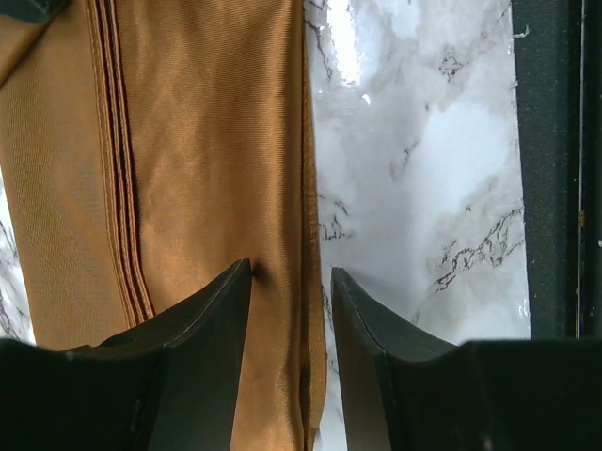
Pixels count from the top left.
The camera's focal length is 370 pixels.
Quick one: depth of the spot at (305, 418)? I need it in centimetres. 17.4 centimetres
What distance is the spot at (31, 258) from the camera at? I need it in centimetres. 19.4 centimetres
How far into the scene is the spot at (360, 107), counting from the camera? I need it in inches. 5.4 inches
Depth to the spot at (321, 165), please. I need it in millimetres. 147 millimetres
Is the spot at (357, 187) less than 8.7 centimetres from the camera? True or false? false
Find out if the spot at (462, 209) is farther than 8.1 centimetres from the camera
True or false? true
